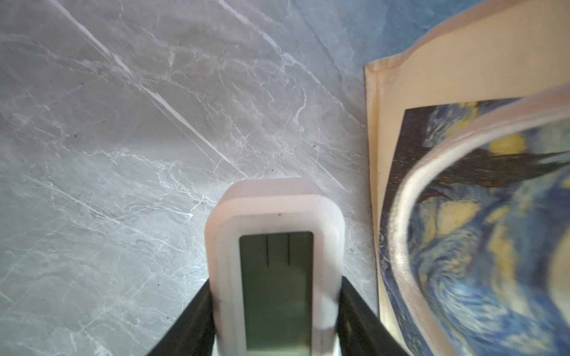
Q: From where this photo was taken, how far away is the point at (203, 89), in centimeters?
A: 21.2 centimeters, roughly.
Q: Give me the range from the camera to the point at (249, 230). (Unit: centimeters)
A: That's 7.2 centimeters.
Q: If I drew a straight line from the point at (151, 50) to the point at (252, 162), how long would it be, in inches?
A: About 5.8 inches.
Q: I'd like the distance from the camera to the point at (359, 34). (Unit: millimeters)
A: The point at (359, 34) sits about 248 millimeters away.
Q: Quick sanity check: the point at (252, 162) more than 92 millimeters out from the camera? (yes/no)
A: Yes.
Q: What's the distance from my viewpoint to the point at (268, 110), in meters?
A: 0.226 meters.
